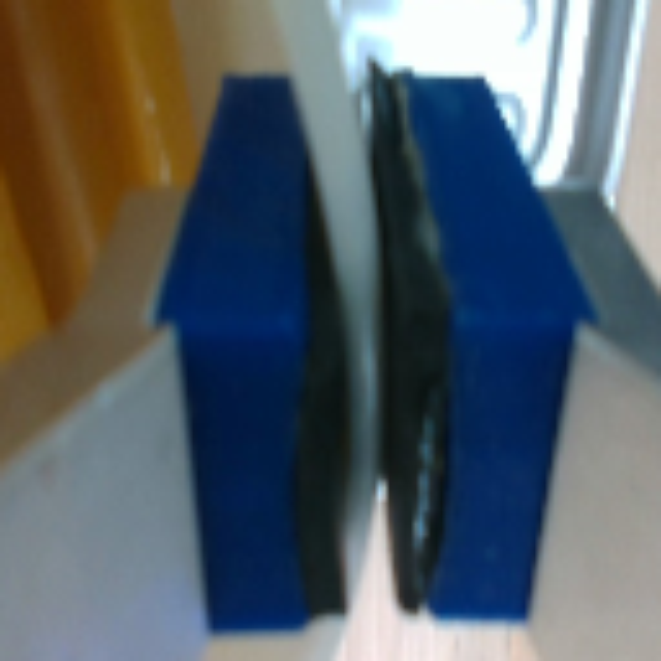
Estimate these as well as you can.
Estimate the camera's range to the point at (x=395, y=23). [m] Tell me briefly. Looks like 0.266 m.
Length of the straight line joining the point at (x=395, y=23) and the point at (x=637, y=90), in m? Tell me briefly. roughly 0.113 m
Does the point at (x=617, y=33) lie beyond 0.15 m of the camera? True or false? True.
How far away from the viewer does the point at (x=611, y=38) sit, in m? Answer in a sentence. It's roughly 0.279 m from the lens.
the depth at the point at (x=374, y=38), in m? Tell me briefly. 0.267 m or so.
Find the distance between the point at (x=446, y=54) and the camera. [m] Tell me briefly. Close to 0.272 m.
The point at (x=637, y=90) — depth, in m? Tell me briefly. Close to 0.287 m.
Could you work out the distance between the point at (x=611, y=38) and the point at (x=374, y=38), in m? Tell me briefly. approx 0.104 m
